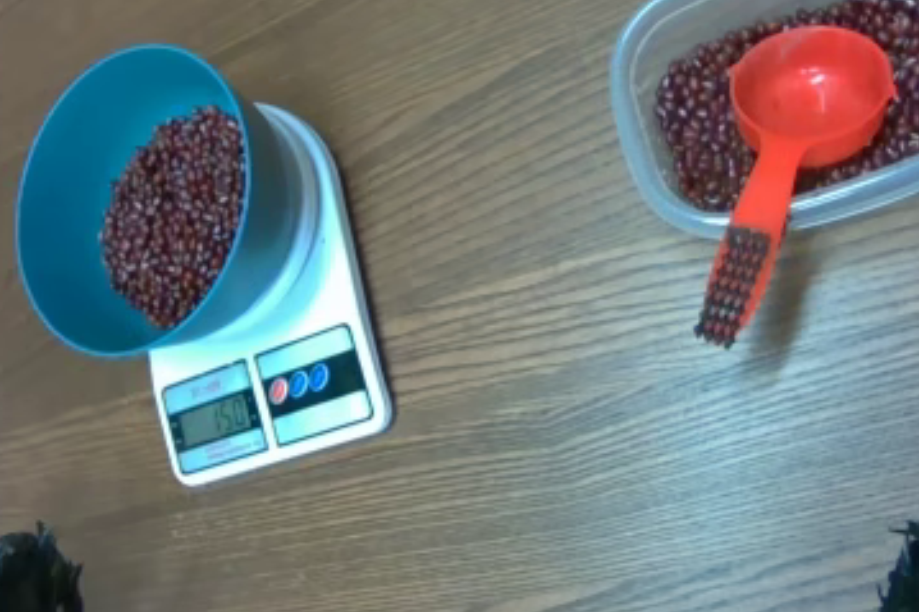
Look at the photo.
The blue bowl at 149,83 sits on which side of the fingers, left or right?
left
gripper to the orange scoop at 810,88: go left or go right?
right
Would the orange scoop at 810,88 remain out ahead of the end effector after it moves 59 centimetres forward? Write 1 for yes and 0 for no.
0
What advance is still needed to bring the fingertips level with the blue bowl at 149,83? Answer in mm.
401
